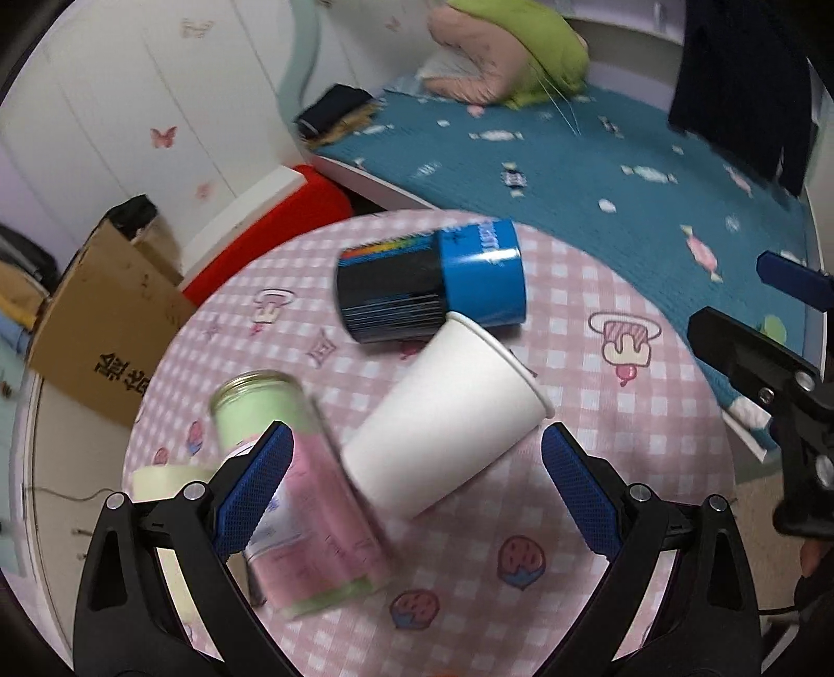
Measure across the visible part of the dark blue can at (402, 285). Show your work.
Physical size ≈ 10.6 cm
Edges: (336, 294), (523, 269)
Apparent size = √((523 - 336)² + (294 - 269)²) = 189 px
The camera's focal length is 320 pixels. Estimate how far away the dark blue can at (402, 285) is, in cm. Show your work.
Distance = focal length × physical size / apparent size = 320 × 10.6 / 189 = 17.9 cm
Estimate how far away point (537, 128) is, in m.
0.856
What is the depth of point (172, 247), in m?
1.089
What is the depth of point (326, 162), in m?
1.149
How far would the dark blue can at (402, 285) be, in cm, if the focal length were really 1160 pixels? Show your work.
Distance = focal length × physical size / apparent size = 1160 × 10.6 / 189 = 65.1 cm
